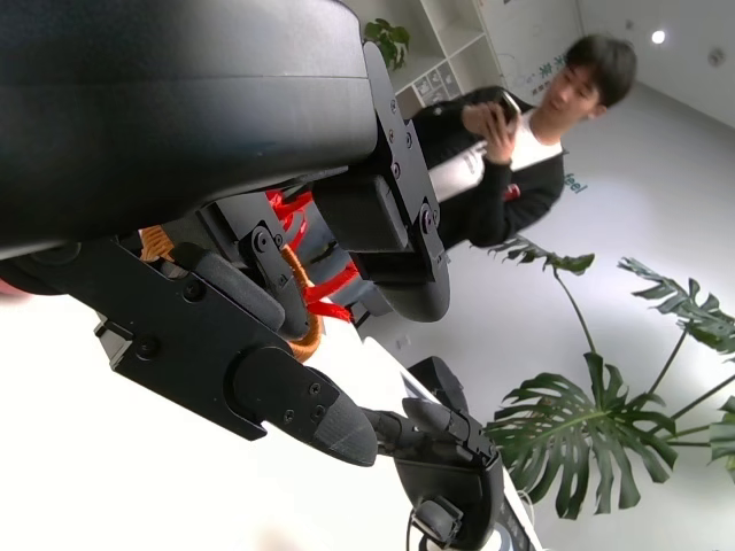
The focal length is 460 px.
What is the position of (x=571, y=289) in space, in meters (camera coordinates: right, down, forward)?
(1.264, 0.091, 2.902)

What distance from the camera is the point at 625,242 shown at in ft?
9.45

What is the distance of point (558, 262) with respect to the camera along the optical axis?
2017 millimetres

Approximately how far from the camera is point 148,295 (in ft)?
0.28

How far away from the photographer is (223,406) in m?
0.10

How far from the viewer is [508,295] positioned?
3120mm

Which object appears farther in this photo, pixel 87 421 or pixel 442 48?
pixel 442 48

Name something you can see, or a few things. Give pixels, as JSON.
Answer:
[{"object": "person", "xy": [505, 138]}]

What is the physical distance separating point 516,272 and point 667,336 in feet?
3.28

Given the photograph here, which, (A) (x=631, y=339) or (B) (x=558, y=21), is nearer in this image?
(A) (x=631, y=339)

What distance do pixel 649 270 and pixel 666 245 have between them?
40.95 inches

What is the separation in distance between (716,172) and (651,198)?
0.39m

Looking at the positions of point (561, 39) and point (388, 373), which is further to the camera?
point (561, 39)

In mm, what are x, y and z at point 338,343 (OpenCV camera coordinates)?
(-58, 112, 749)

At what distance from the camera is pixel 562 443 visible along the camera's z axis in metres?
1.42

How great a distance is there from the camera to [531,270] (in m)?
3.12

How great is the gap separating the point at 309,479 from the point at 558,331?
2648 millimetres

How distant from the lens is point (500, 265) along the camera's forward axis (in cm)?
327.3
